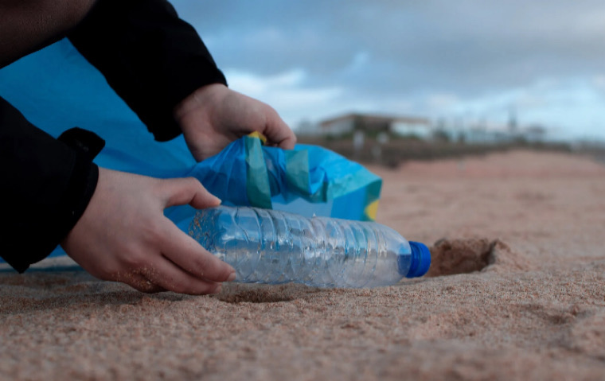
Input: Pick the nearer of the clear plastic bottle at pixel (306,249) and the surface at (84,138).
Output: The surface at (84,138) is in front.
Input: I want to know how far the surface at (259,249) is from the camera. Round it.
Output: Depth: 61 centimetres.
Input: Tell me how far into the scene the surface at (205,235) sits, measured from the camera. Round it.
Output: Looks like 59 centimetres.
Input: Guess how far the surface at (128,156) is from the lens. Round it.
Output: About 74 centimetres.
